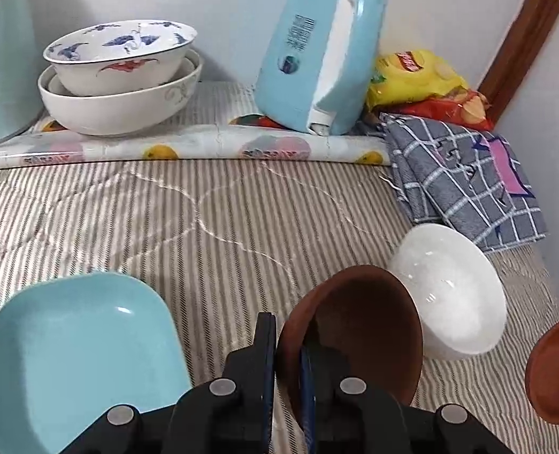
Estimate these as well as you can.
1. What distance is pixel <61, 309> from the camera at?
194 millimetres
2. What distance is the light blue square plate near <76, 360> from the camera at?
184 millimetres
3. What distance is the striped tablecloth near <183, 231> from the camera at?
281 millimetres
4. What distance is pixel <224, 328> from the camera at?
236 millimetres
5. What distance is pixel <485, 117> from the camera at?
403 millimetres
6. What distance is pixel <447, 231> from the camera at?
275 millimetres
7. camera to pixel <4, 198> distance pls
250 millimetres
